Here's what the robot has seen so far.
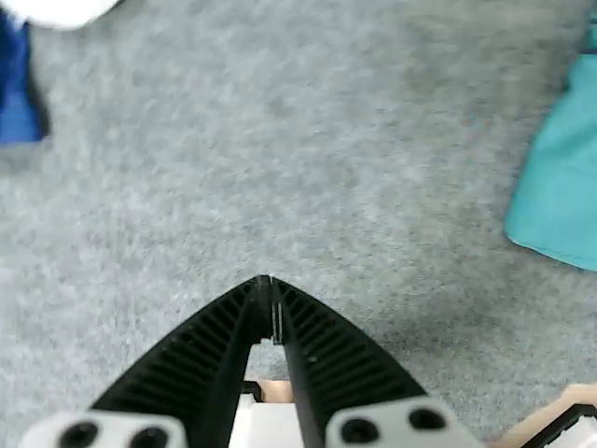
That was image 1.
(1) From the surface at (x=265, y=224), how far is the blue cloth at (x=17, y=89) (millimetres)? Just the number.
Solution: 135
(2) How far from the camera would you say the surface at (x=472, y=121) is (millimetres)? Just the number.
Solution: 213
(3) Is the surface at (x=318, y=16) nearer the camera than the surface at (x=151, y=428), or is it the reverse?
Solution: surface at (x=151, y=428)
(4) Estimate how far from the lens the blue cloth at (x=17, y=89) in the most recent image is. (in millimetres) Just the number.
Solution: 199
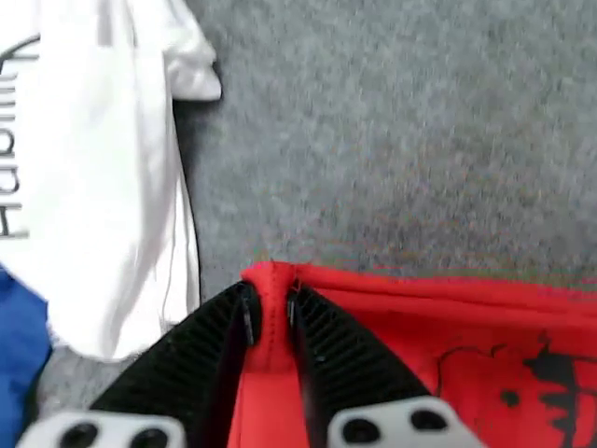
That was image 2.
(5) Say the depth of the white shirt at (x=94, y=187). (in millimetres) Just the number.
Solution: 202
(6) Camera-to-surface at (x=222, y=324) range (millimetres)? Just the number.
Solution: 112
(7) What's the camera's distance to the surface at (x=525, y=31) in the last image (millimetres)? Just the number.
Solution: 240
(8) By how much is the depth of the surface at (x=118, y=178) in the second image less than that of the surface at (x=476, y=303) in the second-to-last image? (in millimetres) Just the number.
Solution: 45
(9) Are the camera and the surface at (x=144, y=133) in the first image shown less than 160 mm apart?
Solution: no
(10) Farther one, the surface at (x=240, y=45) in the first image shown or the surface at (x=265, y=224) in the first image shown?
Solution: surface at (x=265, y=224) in the first image shown
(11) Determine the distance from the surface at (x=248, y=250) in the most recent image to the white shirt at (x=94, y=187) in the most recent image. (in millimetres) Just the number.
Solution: 88
